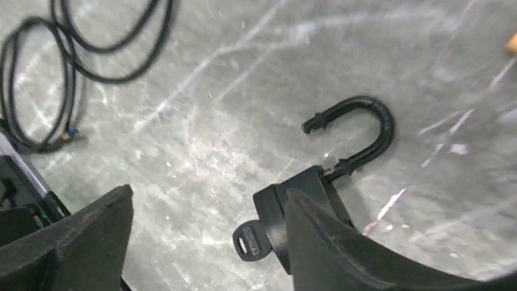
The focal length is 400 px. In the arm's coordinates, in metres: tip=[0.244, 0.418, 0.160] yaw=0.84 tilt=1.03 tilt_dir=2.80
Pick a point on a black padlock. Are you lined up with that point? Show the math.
Black padlock: at (259, 235)
Spot straight below the gripper: (313, 183)
Error right in the picture ≈ -0.040 m
Error up in the picture ≈ -0.036 m
Picture right, in the arm's axes = (cos(yaw), sin(yaw)) = (cos(0.84), sin(0.84)) = (0.667, 0.745)
Picture up, in the arm's axes = (-sin(yaw), cos(yaw)) = (-0.745, 0.667)
Move = error right × picture right + error up × picture up = -0.040 × (0.667, 0.745) + (-0.036) × (-0.745, 0.667) = (0.000, -0.054) m
Target = tip + move = (0.244, 0.418) + (0.000, -0.054) = (0.244, 0.364) m
Distance to move = √(0.000² + (-0.054)²) = 0.054 m
Lined up (within 0.02 m)? 0.054 ≥ 0.02, so no
